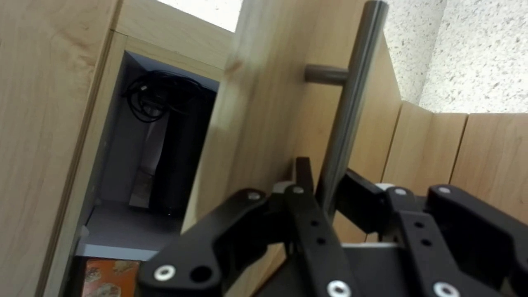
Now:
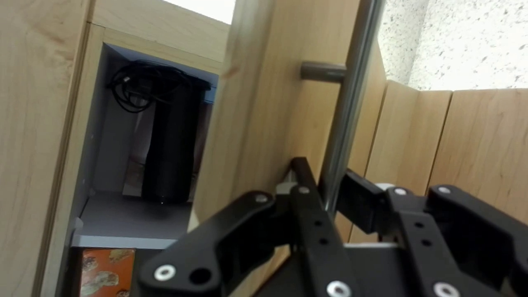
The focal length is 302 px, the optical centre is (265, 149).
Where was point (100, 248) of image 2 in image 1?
[104, 259]
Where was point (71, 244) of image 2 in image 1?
[75, 253]
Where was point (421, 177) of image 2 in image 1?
hidden
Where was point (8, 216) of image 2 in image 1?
[16, 220]
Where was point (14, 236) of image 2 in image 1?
[20, 241]
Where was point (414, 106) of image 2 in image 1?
[428, 128]
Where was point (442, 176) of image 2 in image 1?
hidden
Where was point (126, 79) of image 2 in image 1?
[143, 88]
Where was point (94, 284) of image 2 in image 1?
[95, 296]
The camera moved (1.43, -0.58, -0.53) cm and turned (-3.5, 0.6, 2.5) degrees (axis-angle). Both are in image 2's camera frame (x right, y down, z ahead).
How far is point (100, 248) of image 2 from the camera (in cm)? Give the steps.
Same point in image 1: (104, 259)
Lens distortion: small
With the camera's turn undone = (104, 259) rotated by (3.5, -0.6, -2.5) degrees = (108, 246)
Disparity in x = 108 - 100 = 8 px, too small to triangulate
Depth by eye ~ 43.0 cm
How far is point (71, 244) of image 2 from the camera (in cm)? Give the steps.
Same point in image 1: (75, 253)
Lens distortion: small
With the camera's turn undone = (75, 253) rotated by (3.5, -0.6, -2.5) degrees = (79, 241)
Disparity in x = 79 - 71 = 8 px, too small to triangulate
Depth by eye ~ 40.9 cm
